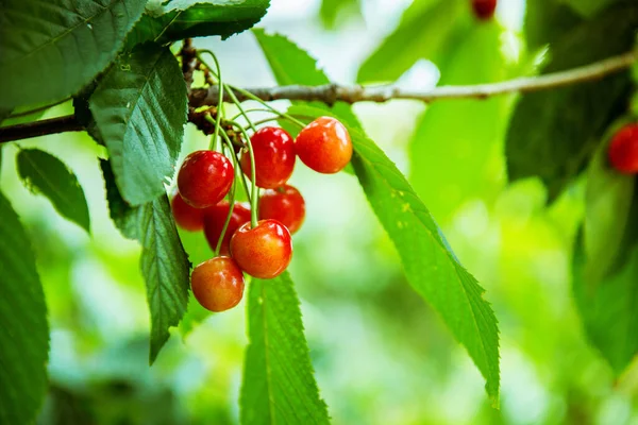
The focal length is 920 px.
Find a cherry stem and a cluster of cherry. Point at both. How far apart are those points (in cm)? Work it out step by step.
Cherry stem: at (220, 89), depth ~ 32.4 cm
Cluster of cherry: at (239, 219), depth ~ 34.3 cm
Difference across the image ~ 4.6 cm
Depth difference = 34.3 - 32.4 = 1.9 cm
Distance = sqrt(difference across the image**2 + depth difference**2) = sqrt(4.6**2 + 1.9**2) = 5.0 cm
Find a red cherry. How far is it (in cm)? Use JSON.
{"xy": [263, 249], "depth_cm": 30.7}
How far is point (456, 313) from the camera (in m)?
0.339
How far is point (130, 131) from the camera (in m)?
0.272
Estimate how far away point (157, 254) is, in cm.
28.7
